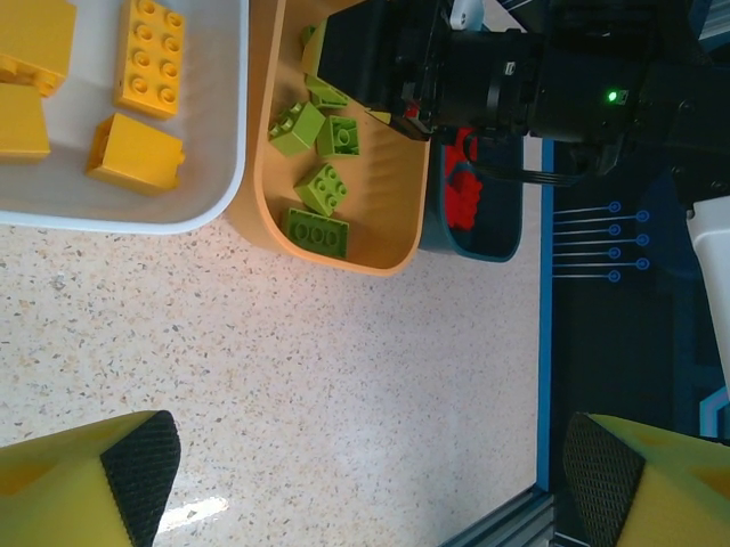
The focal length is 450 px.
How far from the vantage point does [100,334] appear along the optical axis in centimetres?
26.1

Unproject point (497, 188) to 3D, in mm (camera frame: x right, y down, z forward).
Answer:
(159, -101, 529)

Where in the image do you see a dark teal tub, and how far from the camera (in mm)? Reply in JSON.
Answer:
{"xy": [501, 244], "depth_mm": 512}

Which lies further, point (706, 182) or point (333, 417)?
point (333, 417)

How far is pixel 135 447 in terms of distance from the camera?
7.8 cm

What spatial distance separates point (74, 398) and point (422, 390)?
1.082ft

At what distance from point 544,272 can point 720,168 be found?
0.550 metres

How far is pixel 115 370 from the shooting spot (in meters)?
0.266

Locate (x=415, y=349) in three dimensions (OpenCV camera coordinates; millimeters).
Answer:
(54, 82, 475)

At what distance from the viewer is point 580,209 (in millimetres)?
737

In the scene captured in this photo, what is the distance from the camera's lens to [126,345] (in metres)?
0.271

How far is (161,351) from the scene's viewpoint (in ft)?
0.937

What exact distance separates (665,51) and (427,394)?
37.7 centimetres

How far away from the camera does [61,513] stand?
0.060 m

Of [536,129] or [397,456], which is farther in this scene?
[397,456]

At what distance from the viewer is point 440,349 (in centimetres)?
50.8

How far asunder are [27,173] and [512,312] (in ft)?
1.881

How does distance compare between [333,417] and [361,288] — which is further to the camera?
[361,288]
